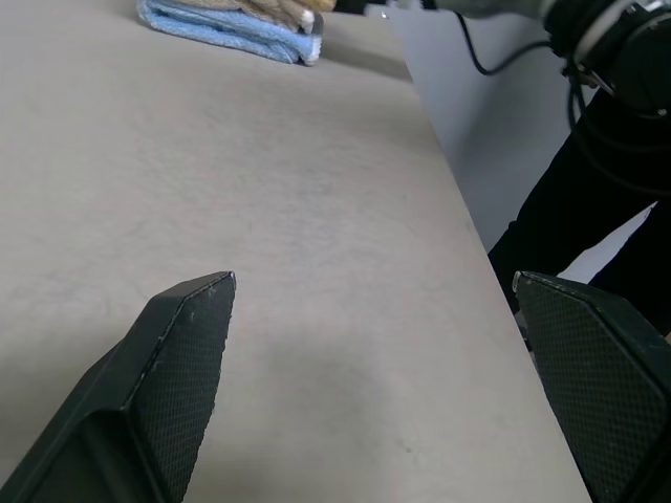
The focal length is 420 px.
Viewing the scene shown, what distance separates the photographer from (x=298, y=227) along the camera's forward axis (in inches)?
8.72

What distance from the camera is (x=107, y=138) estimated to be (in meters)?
0.24

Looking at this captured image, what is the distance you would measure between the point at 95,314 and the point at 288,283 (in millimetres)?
78

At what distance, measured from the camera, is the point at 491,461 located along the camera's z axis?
0.15m

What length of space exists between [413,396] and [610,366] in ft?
0.34

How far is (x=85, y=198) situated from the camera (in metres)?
0.20

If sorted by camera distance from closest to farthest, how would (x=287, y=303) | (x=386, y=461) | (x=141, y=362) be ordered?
(x=141, y=362) → (x=386, y=461) → (x=287, y=303)

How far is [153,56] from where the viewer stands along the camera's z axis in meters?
0.34

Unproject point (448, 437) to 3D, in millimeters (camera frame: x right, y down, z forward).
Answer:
(42, 69, 154)

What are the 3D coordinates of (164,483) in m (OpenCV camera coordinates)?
(-0.027, 0.036, 0.064)

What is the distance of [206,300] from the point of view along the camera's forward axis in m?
0.09

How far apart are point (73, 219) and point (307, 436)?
14.3 cm

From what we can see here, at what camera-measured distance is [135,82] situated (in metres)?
0.30

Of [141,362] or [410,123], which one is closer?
[141,362]

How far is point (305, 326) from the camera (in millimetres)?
173

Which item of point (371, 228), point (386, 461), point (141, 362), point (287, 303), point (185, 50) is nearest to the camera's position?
point (141, 362)

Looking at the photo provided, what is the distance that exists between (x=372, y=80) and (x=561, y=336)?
15.86 inches

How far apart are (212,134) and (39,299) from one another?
0.15 meters

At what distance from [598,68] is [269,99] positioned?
0.803 ft

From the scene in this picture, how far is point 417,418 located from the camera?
156 mm

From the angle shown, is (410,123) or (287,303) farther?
(410,123)

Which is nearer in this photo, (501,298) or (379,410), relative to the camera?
(379,410)

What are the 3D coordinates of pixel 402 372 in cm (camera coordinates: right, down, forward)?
(2.7, 4.9, 17.0)
